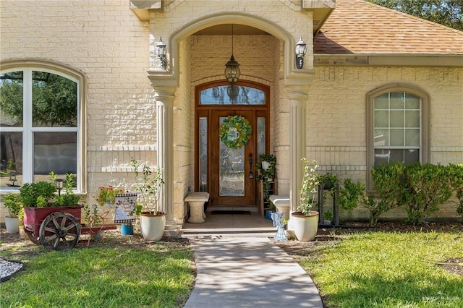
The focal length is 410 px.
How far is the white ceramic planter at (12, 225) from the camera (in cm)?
765.6
